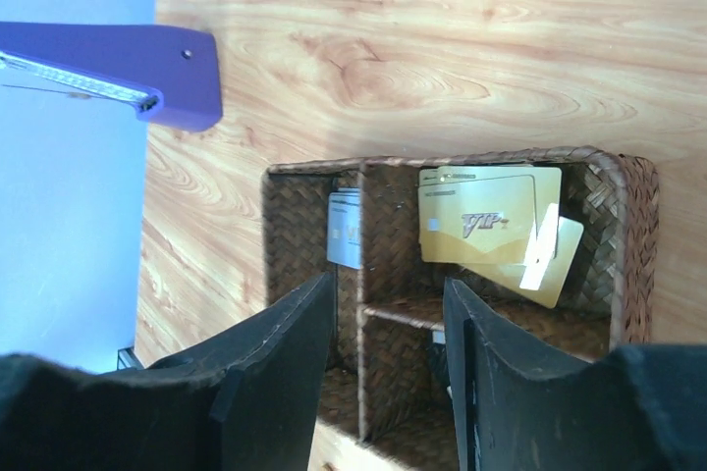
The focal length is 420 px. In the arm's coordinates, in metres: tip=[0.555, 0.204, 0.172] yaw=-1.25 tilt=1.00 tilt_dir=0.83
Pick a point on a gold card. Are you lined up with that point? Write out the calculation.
Gold card: pixel (475, 225)
Where the gripper would land, going straight down: (531, 252)
Gap right in the image ≈ -0.038 m
Gap up in the image ≈ 0.017 m
Image right, in the arm's axes = (cos(yaw), sin(yaw)) = (cos(-1.25), sin(-1.25)) = (0.315, -0.949)
Image up, in the arm's axes = (-sin(yaw), cos(yaw)) = (0.949, 0.315)
Move = gap right · image right + gap up · image up = -0.038 · (0.315, -0.949) + 0.017 · (0.949, 0.315) = (0.004, 0.041) m
Goal = tip + move = (0.555, 0.204) + (0.004, 0.041) = (0.559, 0.245) m
Distance to move = √(0.004² + 0.041²) = 0.041 m
Lined up (within 0.02 m)? 0.041 ≥ 0.02, so no
